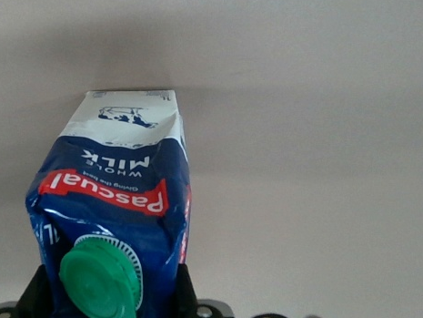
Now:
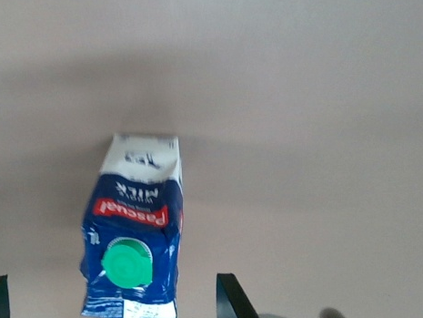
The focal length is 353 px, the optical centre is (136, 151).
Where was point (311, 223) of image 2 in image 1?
[359, 201]
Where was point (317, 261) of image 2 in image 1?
[364, 250]
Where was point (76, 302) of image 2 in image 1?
hidden
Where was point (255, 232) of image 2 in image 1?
[282, 215]
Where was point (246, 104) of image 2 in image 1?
[275, 35]
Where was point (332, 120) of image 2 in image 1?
[401, 55]
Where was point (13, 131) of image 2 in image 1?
out of view
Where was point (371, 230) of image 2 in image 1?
out of view
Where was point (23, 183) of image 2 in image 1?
out of view
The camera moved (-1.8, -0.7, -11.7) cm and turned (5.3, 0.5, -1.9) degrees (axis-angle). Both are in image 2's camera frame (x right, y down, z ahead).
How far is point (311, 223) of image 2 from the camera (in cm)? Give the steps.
Match in image 1: (359, 201)
Lens distortion: small
Without the rotation = (359, 201) rotated by (-5.3, -0.5, 1.9) degrees = (356, 242)
Parallax in x = 356 - 311 = 45 px
Pixels from centre = 356 - 136 = 220 px
Depth = (focal length * move right - pixels from centre * move ahead) / parallax = (353 * (-1.8) - 220 * (-11.7)) / 45 = (-635.4 - (-2574)) / 45 = 1938.6 / 45 = 43.1 cm
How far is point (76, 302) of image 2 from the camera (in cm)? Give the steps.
Match in image 1: hidden, so can't triangulate
Depth by eye ≈ 50.6 cm
